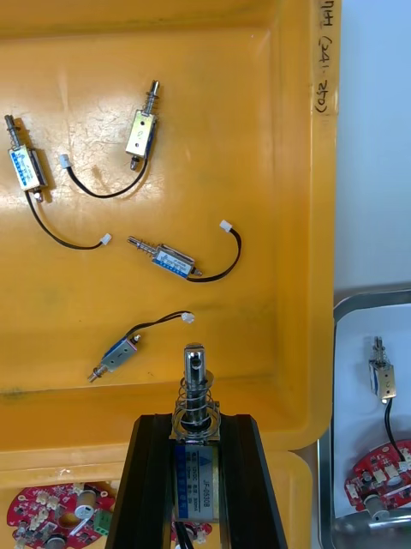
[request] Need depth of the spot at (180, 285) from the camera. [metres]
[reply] 0.270
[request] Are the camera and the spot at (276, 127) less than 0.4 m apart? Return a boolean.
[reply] True
